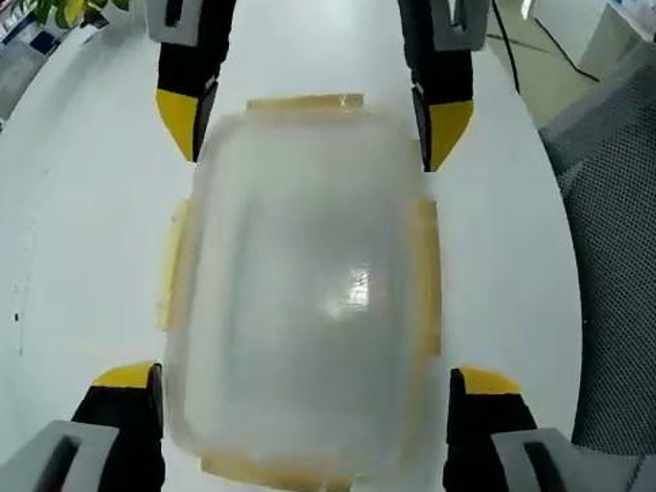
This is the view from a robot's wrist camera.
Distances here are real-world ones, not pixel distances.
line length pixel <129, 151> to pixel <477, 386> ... 32.6 centimetres
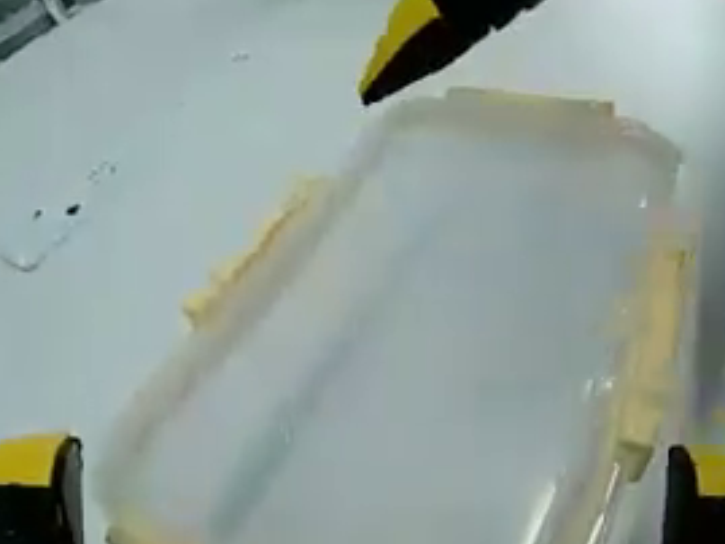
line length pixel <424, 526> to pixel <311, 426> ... 5.6 centimetres
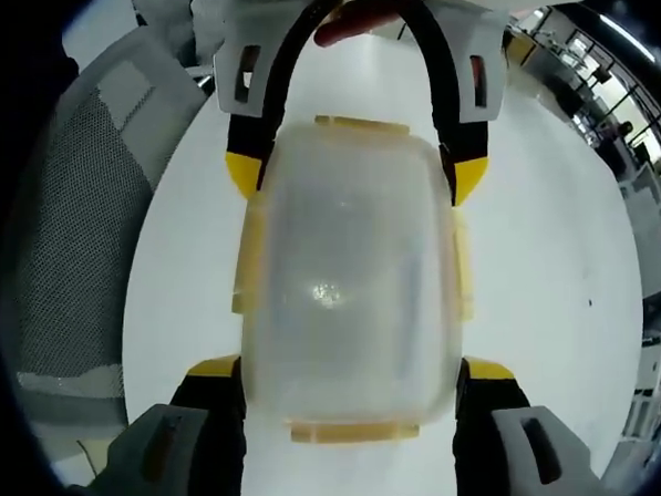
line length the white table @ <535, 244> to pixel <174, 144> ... 46.8 centimetres
